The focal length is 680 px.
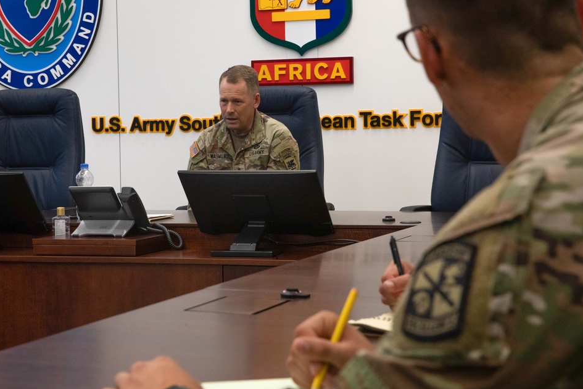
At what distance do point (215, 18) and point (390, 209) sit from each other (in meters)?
1.81

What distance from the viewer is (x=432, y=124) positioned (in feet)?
14.3

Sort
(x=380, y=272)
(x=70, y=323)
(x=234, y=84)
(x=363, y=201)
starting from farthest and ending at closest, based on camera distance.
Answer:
(x=363, y=201) → (x=234, y=84) → (x=70, y=323) → (x=380, y=272)

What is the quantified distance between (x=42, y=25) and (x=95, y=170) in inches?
45.7

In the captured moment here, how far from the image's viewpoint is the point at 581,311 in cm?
40

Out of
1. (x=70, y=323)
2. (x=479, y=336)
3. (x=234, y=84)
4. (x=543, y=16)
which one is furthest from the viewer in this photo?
(x=234, y=84)

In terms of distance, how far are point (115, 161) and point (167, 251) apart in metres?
2.67

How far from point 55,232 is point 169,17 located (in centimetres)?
252

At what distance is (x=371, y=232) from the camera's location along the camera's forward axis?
8.34 feet

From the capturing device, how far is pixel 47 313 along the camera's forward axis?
8.08ft

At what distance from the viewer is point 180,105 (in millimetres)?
4850

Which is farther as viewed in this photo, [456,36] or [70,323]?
[70,323]

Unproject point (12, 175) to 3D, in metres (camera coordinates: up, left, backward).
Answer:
(0.07, 1.08, -2.61)

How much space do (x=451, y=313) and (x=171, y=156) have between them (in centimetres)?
460

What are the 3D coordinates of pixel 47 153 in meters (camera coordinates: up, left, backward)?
(0.23, 1.39, -3.86)

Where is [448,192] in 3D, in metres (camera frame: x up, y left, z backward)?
(0.01, -0.77, -3.34)

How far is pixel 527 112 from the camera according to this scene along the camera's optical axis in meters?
0.55

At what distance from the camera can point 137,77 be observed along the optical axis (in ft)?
16.2

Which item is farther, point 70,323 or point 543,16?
point 70,323

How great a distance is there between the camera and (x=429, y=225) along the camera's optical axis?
2533 millimetres

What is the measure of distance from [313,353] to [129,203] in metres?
2.02

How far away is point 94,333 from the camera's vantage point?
102cm

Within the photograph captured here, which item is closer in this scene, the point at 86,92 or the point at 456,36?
the point at 456,36
